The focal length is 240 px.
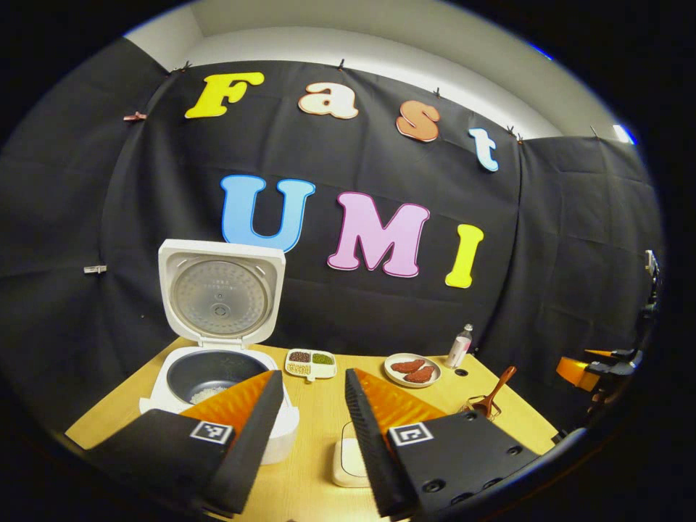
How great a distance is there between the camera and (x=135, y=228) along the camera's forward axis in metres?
0.579

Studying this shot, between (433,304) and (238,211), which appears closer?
(238,211)

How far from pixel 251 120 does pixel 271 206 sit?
0.397 metres

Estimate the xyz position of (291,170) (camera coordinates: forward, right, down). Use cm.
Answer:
(69.1, -17.5, -33.8)

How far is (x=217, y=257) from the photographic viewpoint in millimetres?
367

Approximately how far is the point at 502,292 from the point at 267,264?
1030 mm

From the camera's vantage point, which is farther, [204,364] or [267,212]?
[267,212]

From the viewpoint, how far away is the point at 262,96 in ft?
2.067

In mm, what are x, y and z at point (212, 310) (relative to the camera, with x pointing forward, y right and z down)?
(402, -274, 115)

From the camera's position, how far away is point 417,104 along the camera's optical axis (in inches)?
29.46

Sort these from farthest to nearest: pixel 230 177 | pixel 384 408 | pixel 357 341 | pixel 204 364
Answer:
pixel 357 341 → pixel 230 177 → pixel 204 364 → pixel 384 408

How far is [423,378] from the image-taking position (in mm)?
597

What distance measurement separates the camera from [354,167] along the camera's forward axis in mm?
728

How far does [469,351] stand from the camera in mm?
908

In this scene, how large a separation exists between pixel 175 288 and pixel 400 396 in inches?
17.41

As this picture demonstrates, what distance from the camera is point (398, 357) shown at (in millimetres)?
747

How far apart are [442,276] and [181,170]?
1.056 meters

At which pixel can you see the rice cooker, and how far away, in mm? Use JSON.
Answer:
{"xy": [214, 362], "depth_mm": 388}
